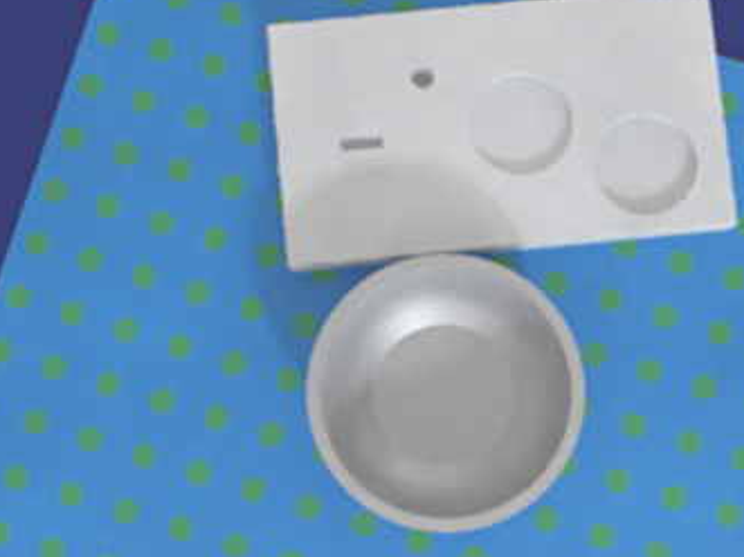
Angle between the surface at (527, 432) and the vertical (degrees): 46
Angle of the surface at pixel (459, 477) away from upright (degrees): 51
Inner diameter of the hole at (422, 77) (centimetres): 0.8
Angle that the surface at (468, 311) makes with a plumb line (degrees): 50
